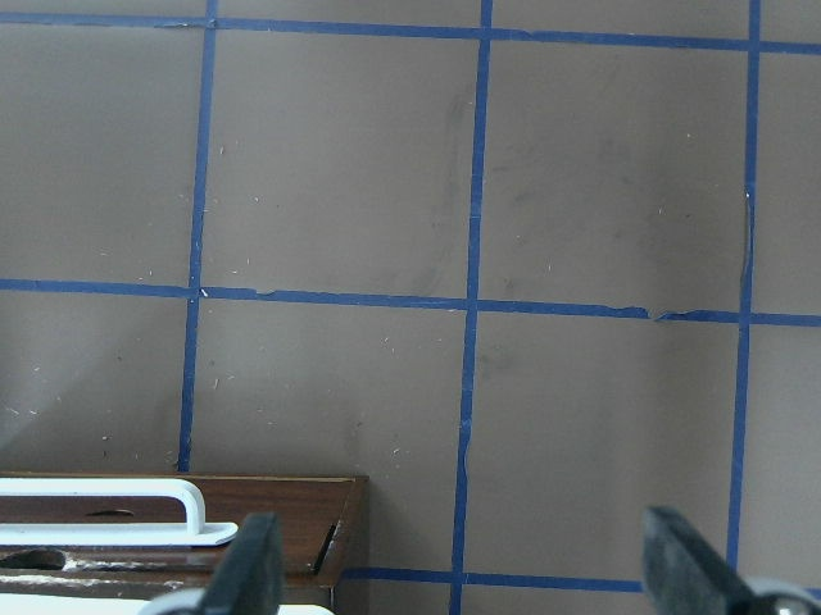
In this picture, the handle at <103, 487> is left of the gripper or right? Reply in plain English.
Left, that's it.
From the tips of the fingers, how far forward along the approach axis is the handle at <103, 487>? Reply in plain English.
24.1 centimetres or so.
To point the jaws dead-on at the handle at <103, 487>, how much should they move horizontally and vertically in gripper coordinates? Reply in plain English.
It's 22.9 centimetres to the left and 9.2 centimetres down.
